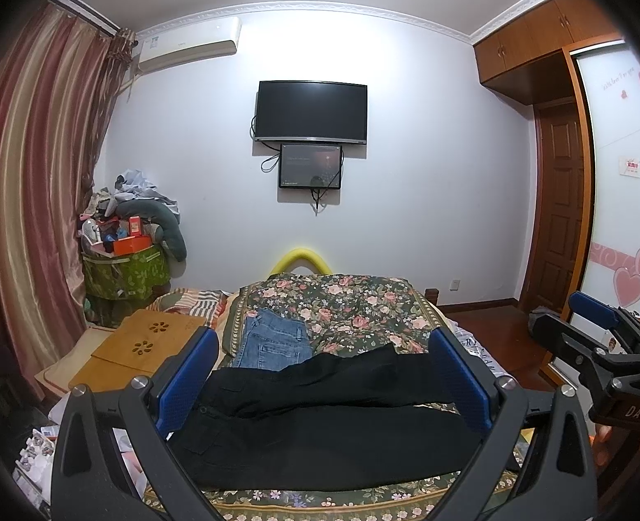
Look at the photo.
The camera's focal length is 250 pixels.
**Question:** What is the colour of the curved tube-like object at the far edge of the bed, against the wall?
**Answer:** Yellow

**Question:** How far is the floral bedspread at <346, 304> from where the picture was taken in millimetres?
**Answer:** ~954 millimeters.

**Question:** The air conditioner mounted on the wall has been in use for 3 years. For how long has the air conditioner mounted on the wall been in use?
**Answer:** The air conditioner has been in use for 3 years.

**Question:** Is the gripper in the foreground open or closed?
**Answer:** The gripper is open.

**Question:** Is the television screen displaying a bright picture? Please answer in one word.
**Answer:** No

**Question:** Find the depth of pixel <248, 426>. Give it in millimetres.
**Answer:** ~367 millimeters.

